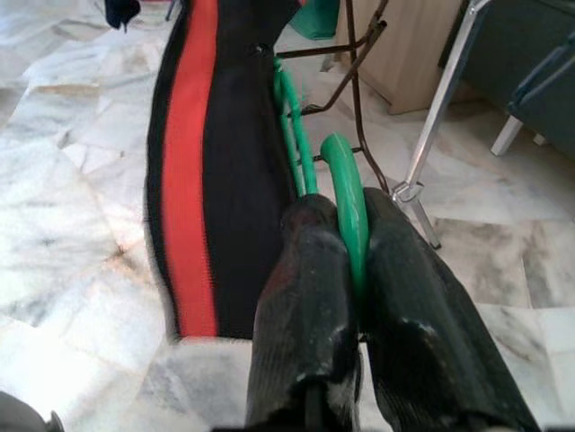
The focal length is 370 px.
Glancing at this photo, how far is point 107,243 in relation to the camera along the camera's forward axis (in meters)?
1.084

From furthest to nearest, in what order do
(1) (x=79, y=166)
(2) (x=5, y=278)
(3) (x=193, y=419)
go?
1. (1) (x=79, y=166)
2. (2) (x=5, y=278)
3. (3) (x=193, y=419)

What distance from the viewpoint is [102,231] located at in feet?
3.668

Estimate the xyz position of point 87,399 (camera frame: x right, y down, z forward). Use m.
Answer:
(-0.439, 0.412, 0.789)

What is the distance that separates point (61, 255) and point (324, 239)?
1188 millimetres

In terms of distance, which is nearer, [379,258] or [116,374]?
[379,258]

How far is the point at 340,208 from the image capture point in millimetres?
76

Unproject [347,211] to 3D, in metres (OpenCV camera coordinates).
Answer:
(0.012, 0.000, 0.075)

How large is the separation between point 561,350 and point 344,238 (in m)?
1.142

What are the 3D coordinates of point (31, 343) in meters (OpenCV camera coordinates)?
(-0.614, 0.316, 0.864)

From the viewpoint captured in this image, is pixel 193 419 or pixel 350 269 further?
pixel 193 419

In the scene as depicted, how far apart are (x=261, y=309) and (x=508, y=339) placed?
1085mm

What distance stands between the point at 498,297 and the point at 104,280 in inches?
43.43

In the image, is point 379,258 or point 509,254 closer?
point 379,258

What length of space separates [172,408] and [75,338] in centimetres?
30.8

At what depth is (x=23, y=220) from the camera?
1.136 metres

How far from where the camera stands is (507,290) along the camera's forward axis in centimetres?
103.1

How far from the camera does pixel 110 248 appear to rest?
3.512ft

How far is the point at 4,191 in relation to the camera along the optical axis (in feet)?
4.033

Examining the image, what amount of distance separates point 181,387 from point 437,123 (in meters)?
0.807

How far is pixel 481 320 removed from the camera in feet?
0.203

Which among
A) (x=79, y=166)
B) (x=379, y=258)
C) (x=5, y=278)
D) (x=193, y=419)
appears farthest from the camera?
(x=79, y=166)

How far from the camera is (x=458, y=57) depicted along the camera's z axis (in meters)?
0.653
